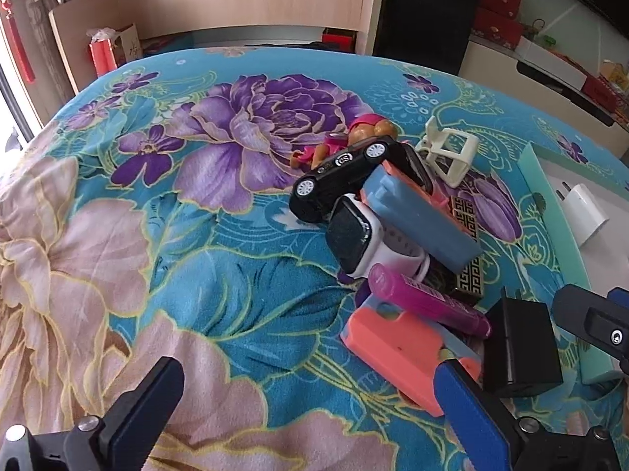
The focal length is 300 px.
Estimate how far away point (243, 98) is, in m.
0.261
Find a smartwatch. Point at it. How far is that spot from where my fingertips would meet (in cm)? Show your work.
Where the fingertips would meet: at (306, 349), depth ≈ 13.1 cm
Smartwatch: at (359, 240), depth ≈ 14.1 cm
Forward = object depth − fingertip depth = 14.1 − 13.1 = 1.0 cm
Right of the fingertips ≈ 2.5 cm
Down from the fingertips ≈ -4.9 cm
Distance = √(forward² + right² + down²) = √(1.0² + 2.5² + (-4.9)²) = 5.6 cm
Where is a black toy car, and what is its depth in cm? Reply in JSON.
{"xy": [340, 174], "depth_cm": 15.8}
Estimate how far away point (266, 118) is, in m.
0.245
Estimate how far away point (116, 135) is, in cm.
22.6
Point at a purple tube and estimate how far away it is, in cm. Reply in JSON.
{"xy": [389, 285], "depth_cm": 12.6}
